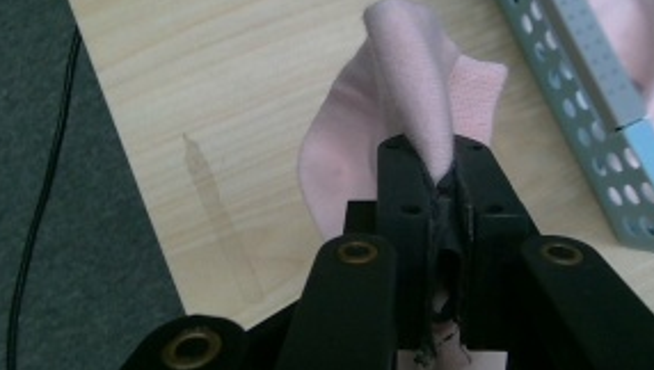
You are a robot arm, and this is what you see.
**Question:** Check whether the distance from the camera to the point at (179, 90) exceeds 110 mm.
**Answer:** yes

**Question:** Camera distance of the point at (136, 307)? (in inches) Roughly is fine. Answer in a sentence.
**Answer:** From the lens, the point at (136, 307) is about 35 in away.

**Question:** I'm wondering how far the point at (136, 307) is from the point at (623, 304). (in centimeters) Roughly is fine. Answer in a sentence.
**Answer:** The distance from the point at (623, 304) to the point at (136, 307) is 93 cm.

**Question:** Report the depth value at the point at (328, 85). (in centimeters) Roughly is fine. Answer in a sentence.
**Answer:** The z-distance from the camera to the point at (328, 85) is 25 cm.

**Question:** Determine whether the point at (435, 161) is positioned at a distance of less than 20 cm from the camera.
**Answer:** yes

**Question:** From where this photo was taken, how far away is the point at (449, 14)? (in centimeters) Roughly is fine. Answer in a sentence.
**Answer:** The z-distance from the camera to the point at (449, 14) is 25 cm.

